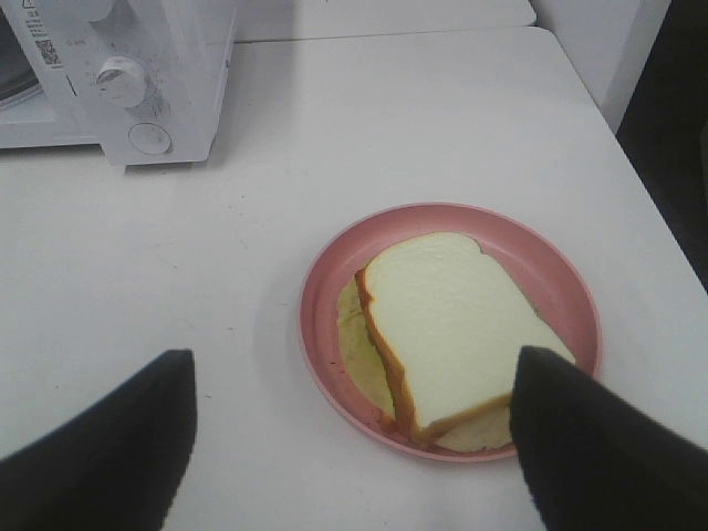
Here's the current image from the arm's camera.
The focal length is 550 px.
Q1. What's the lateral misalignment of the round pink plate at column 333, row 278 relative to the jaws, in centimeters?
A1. 1.0 centimeters to the left

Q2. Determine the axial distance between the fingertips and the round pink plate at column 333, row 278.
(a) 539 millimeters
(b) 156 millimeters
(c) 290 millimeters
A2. (c) 290 millimeters

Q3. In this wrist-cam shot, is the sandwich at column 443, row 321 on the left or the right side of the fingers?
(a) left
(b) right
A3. (b) right

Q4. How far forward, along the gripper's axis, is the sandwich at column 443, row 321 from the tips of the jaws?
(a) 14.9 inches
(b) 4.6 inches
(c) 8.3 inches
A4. (c) 8.3 inches

